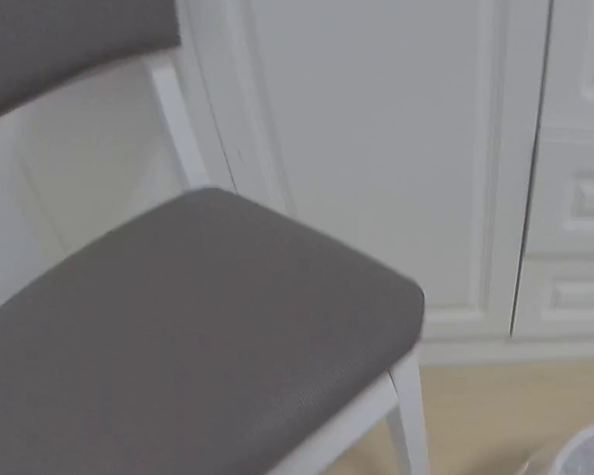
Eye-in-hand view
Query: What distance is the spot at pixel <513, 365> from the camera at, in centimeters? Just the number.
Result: 66.3
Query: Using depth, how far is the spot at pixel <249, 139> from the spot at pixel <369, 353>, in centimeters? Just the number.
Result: 40.6
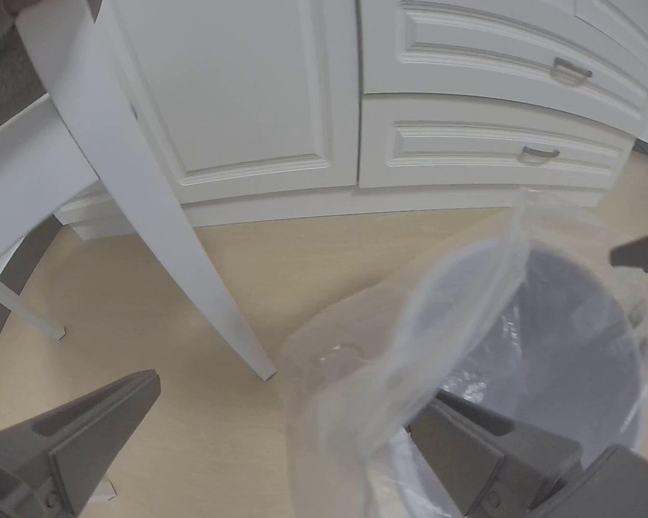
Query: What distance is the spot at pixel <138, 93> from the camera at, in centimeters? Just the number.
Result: 28.5
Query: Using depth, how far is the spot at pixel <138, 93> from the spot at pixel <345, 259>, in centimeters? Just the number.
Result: 47.4
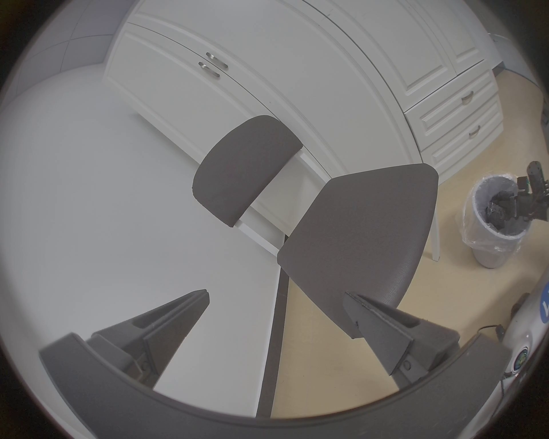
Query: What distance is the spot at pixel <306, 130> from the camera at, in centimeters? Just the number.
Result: 49.7
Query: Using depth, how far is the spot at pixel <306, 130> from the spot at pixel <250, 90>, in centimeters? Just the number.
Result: 25.5
